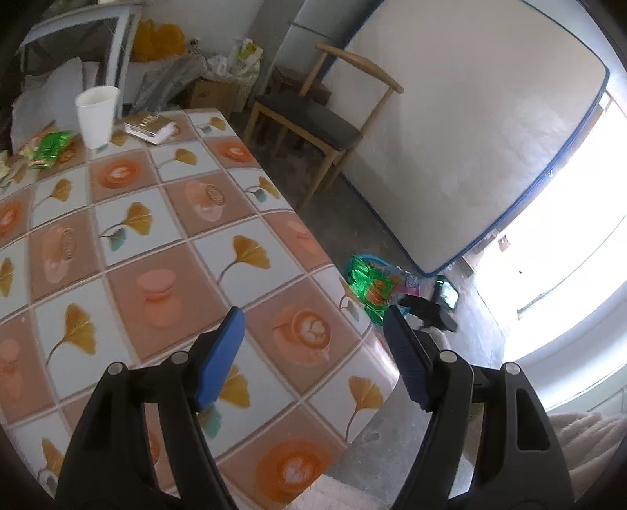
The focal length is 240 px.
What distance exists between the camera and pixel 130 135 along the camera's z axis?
0.273m

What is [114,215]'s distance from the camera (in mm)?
196

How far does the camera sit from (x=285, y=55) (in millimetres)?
1212

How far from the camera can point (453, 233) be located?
1086 millimetres

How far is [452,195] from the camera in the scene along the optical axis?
1.048 metres

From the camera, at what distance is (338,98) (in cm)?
135.4

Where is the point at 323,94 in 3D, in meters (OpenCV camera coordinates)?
(0.047, -0.853, 1.130)

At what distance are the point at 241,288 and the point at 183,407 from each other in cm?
17.9

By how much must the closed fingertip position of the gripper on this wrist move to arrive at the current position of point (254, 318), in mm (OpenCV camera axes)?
(-55, 29, 81)

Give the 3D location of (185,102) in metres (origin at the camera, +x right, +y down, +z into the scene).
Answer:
(-0.745, -0.841, 1.047)

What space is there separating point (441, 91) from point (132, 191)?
4.432 ft

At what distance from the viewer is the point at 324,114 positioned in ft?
2.941

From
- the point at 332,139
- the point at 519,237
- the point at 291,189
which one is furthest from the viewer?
the point at 519,237

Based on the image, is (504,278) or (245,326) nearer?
(245,326)

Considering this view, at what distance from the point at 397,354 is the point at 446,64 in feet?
4.711

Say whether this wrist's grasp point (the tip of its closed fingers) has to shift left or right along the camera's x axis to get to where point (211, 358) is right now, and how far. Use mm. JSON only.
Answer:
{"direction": "left", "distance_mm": 37}

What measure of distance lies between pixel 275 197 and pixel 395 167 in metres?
1.080

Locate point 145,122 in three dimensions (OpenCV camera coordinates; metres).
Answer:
(-0.262, -0.197, 0.266)

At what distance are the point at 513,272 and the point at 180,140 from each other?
354.4 cm

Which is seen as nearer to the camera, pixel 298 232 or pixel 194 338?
pixel 194 338

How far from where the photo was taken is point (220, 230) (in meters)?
0.256

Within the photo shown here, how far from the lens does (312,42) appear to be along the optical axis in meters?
1.203

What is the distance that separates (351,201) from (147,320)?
1.300 m

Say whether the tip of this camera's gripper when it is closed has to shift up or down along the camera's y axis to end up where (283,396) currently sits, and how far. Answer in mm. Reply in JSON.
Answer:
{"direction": "down", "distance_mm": 90}

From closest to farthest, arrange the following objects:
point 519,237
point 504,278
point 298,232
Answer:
point 298,232, point 504,278, point 519,237

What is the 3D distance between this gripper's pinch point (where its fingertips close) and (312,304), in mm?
123

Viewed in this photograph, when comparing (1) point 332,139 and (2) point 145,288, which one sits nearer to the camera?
(2) point 145,288
